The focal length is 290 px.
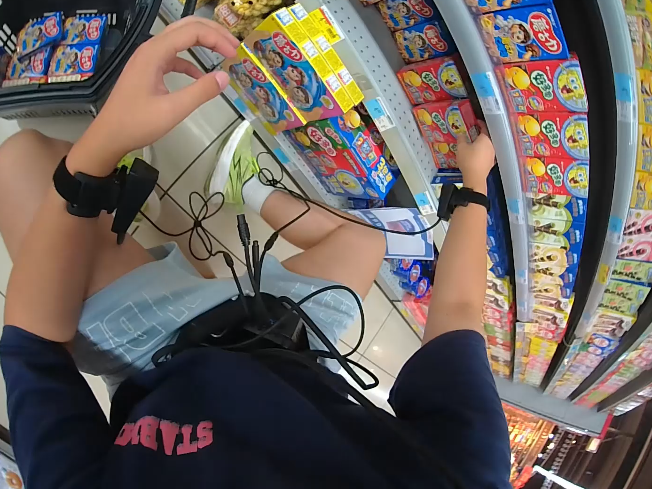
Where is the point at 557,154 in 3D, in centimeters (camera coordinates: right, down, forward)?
(41.5, -15.4, 37.4)

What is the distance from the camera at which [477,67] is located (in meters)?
0.350

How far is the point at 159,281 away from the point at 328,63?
474 millimetres

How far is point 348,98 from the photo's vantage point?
1.687 ft

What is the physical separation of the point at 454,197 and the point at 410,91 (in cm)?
28.4

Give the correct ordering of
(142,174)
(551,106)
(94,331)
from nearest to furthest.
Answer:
(142,174), (94,331), (551,106)

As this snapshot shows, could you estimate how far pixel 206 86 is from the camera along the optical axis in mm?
179

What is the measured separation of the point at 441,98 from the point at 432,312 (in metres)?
0.459

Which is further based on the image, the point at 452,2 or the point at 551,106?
the point at 551,106

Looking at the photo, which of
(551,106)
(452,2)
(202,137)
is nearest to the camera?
(452,2)

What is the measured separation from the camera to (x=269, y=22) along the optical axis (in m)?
0.400

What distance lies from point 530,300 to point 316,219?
2.511 feet

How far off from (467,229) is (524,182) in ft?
0.664

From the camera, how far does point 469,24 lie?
29.8 centimetres

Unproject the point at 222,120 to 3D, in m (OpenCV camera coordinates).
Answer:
(-0.319, -0.381, 0.791)

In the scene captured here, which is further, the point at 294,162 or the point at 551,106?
the point at 294,162

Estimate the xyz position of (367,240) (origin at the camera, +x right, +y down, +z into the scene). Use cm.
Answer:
(9.9, -1.0, 68.4)

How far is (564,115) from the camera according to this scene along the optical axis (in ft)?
1.025

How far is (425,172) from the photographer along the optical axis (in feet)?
2.251

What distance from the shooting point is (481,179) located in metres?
0.455

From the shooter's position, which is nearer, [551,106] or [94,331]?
[94,331]

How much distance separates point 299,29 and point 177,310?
0.505 meters

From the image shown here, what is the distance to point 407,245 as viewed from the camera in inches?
35.07
